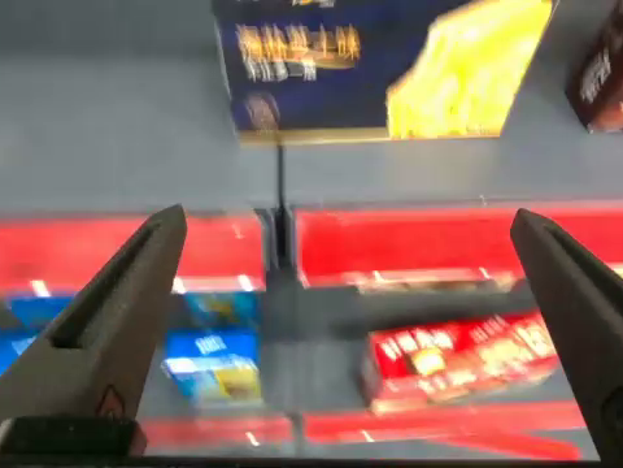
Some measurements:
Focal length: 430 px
**Question:** Say the depth of the spot at (x=138, y=107). Round it.
**Answer:** about 28 centimetres

**Question:** Can you tell how far the spot at (x=469, y=37) is from the camera? Round it.
**Answer:** about 21 centimetres

**Question:** Checking: how far is the spot at (x=469, y=37) from the spot at (x=138, y=107)? Round it.
**Answer:** about 21 centimetres

**Question:** Depth to the spot at (x=146, y=109), please. Round it.
**Answer:** about 28 centimetres

**Question:** whats closer to the camera the spot at (x=16, y=120) or the spot at (x=619, y=206)
**Answer:** the spot at (x=619, y=206)

**Question:** How much distance separates the camera from the spot at (x=230, y=221)? Round it.
**Answer:** about 23 centimetres

